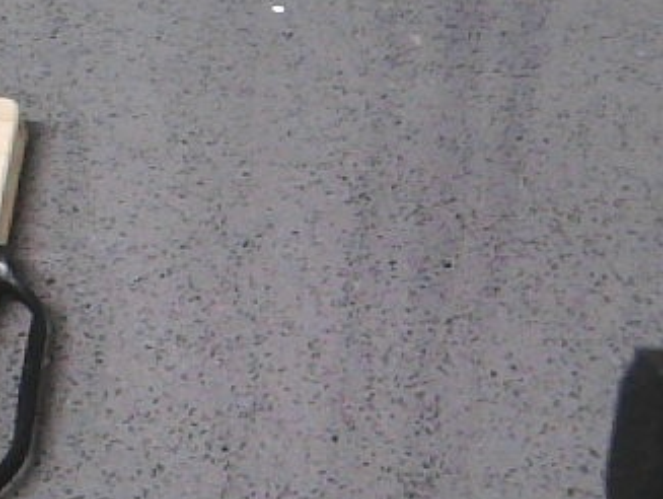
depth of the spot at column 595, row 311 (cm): 35.9
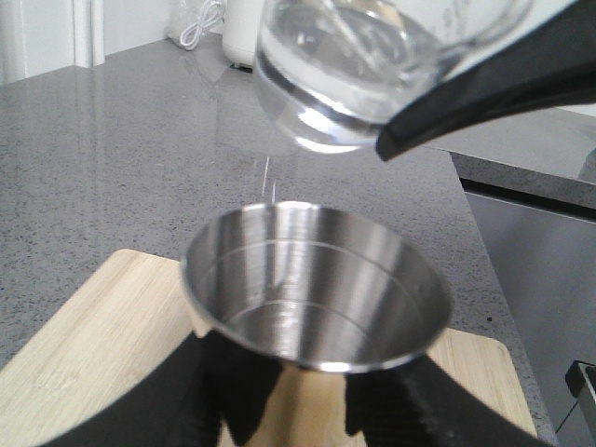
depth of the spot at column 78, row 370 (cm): 23.6
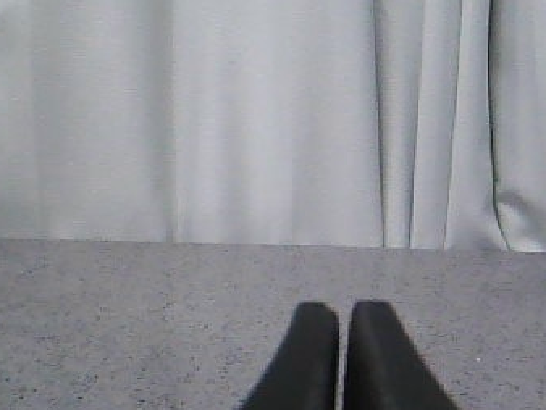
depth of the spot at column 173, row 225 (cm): 76.2
